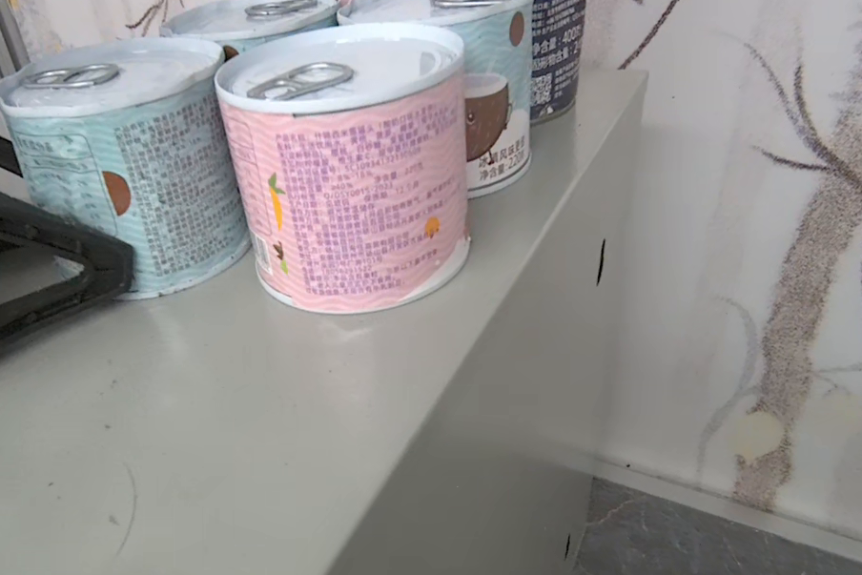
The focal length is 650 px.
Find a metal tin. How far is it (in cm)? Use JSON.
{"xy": [341, 105], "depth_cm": 16.5}
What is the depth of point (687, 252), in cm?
50.0
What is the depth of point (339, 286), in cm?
19.5
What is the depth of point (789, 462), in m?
0.536
